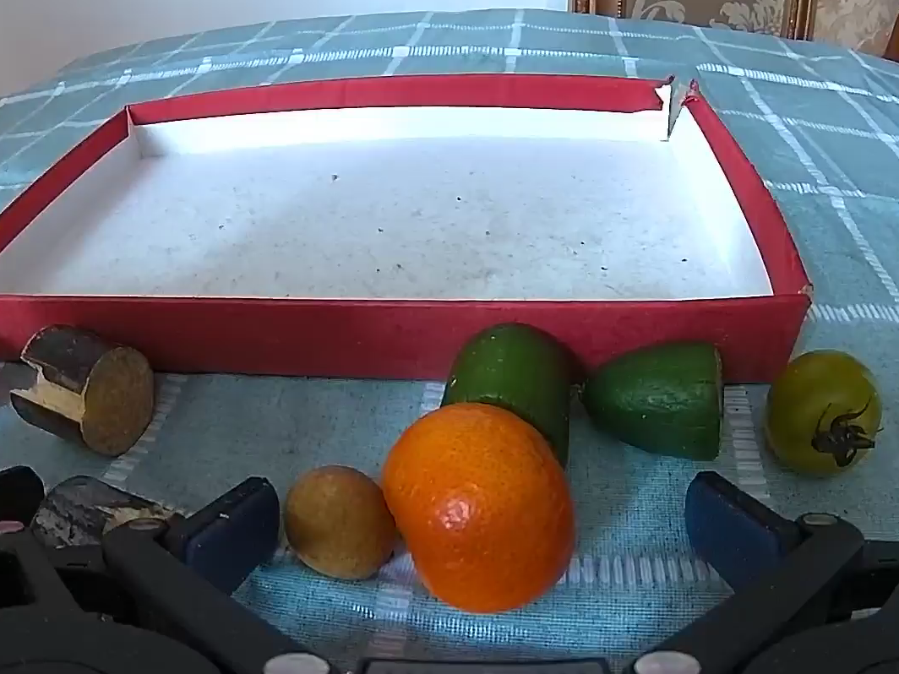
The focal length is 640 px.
estimated width of the orange at pixel (477, 488) ... 3.4 centimeters
the orange at pixel (477, 488) depth value ... 11.4 centimeters
